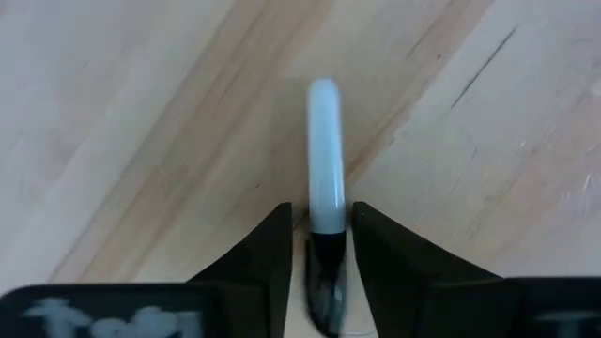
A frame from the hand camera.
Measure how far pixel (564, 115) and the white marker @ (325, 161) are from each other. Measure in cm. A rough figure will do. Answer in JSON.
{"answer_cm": 9}
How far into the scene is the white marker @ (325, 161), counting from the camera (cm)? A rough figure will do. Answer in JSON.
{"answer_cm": 10}
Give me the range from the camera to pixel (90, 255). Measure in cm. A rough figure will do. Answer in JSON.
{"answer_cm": 11}
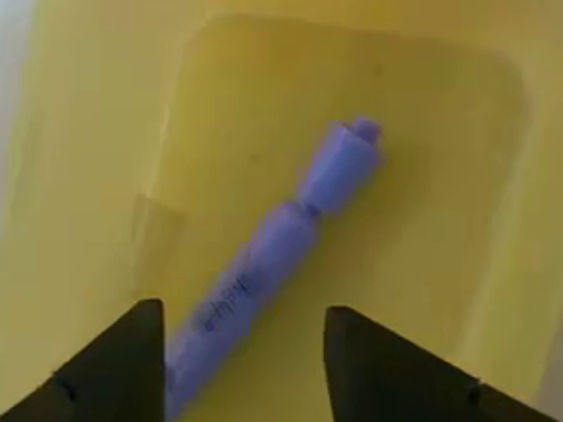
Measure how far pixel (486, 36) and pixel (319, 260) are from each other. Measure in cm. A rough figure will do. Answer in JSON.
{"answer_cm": 8}
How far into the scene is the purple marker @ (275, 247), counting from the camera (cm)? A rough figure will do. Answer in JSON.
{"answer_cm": 18}
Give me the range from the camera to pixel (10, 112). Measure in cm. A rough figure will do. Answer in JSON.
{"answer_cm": 21}
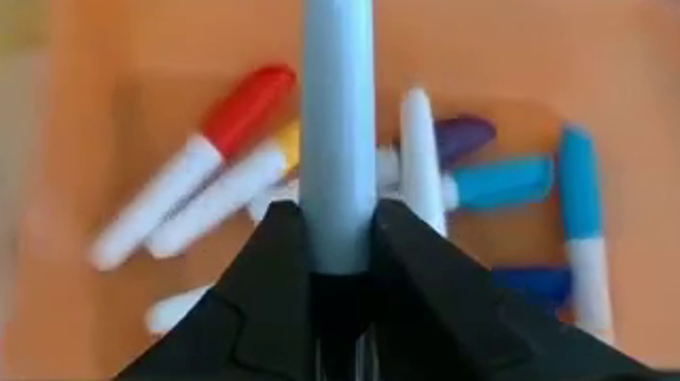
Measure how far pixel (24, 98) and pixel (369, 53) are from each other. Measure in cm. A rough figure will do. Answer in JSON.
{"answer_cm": 16}
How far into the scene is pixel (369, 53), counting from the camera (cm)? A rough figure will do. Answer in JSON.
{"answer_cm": 11}
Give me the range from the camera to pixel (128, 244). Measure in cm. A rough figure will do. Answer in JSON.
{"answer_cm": 21}
